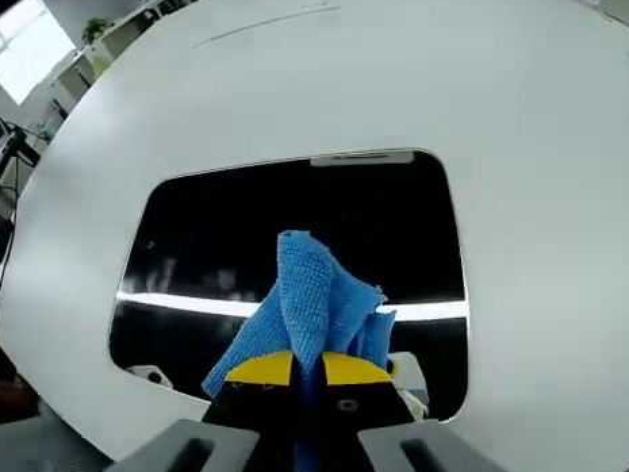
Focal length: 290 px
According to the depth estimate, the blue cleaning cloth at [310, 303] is four inches from the camera.
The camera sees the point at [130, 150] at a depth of eleven inches.
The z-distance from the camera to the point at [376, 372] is four inches.
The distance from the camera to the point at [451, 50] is nine inches.
